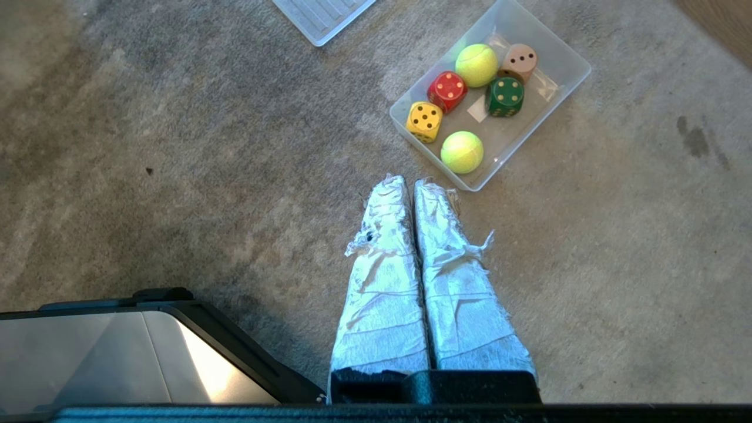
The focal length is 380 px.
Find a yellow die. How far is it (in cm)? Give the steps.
Pixel: (425, 121)
Endpoints: (417, 138), (430, 103)
Size in pixels = √((430 − 417)² + (138 − 103)²) = 37 px
Real size ≈ 5.8 cm
Depth = focal length × real size / size in pixels = 380 × 5.8 / 37 = 59.6 cm
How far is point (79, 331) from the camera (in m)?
0.36
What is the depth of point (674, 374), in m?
0.59
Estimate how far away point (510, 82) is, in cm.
57.8
